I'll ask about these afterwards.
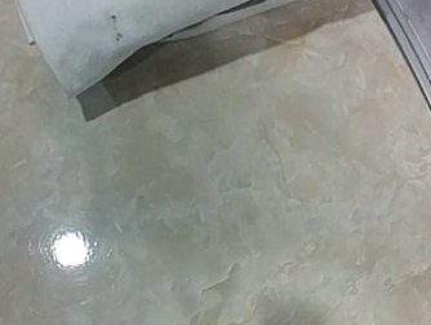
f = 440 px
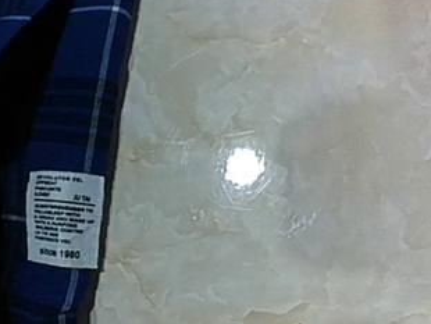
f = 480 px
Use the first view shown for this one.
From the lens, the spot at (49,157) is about 27.5 cm away.
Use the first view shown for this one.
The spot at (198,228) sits 27.4 cm from the camera.
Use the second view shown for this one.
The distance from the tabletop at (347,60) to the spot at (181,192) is 11.4 cm.
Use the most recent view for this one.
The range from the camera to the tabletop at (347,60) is 24.8 cm.
